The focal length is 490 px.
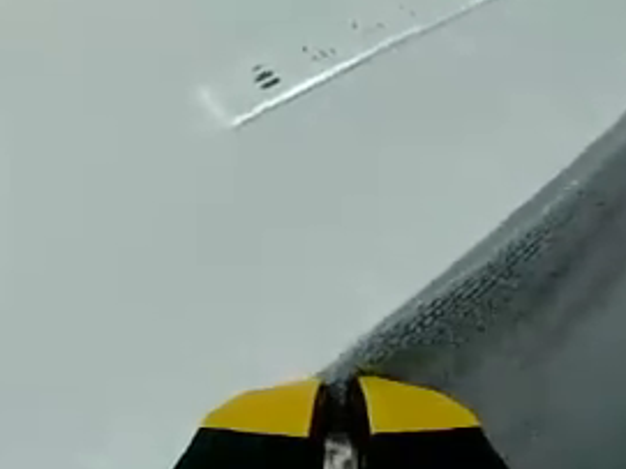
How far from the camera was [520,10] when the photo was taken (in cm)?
30.6

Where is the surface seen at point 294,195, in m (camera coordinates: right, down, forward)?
(-0.009, -0.019, 0.243)

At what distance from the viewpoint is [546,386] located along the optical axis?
0.152 meters

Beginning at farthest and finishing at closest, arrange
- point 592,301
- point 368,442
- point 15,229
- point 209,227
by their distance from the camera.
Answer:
point 15,229 → point 209,227 → point 592,301 → point 368,442

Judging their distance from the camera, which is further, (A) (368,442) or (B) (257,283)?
(B) (257,283)

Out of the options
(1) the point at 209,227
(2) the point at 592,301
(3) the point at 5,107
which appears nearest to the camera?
(2) the point at 592,301

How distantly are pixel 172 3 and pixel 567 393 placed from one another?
42.1 centimetres

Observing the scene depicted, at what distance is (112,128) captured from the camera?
302 mm

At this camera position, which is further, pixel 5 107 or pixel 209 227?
pixel 5 107

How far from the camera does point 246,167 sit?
0.853 ft

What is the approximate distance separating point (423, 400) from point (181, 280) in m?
0.153

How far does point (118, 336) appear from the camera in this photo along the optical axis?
0.214m

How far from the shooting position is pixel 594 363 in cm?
15.1

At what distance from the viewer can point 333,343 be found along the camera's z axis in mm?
196

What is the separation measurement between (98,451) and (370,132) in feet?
0.687

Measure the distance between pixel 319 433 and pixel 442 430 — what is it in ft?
0.077

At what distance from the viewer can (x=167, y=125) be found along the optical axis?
0.292 metres

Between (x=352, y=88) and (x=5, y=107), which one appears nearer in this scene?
(x=352, y=88)

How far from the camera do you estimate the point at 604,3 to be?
0.297 m

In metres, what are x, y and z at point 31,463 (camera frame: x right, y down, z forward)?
(-0.130, 0.110, 0.180)

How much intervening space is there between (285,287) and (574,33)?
0.844ft

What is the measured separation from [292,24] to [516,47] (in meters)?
0.163

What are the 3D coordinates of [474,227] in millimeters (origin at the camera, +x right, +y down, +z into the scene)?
(73, -2, 214)
